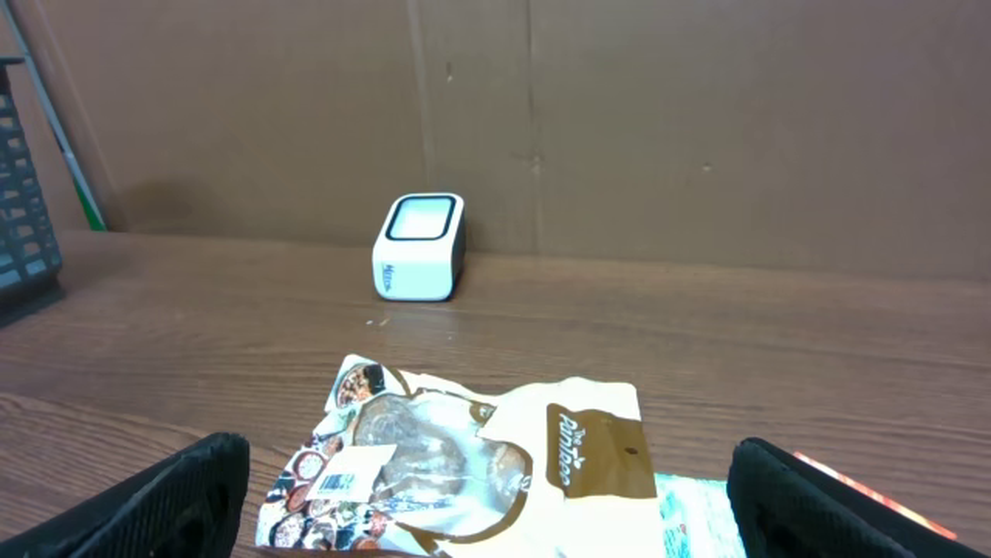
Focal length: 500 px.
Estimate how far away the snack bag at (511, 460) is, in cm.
31.5
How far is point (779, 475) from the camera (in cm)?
7.9
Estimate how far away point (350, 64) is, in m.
0.635
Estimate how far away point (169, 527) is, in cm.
7.4
